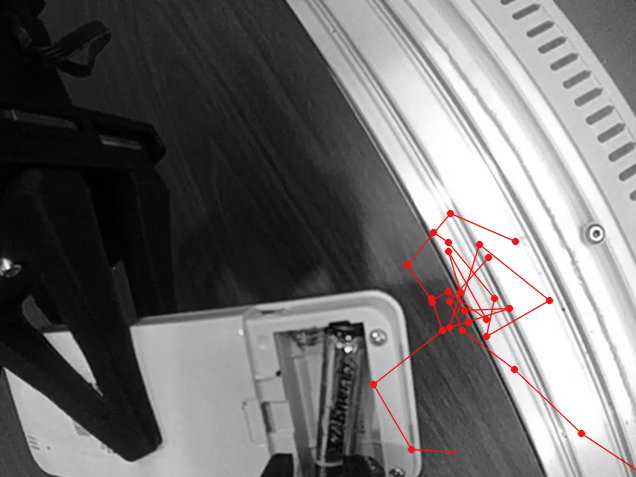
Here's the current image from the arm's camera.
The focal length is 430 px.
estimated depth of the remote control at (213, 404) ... 10.2 centimeters
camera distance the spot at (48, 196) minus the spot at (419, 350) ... -12.7 centimeters
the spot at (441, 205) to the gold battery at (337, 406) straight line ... 14.2 centimeters
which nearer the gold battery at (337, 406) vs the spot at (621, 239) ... The gold battery at (337, 406)
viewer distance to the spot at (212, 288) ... 25.5 centimeters
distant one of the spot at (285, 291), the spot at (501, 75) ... The spot at (285, 291)
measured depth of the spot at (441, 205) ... 21.3 centimeters
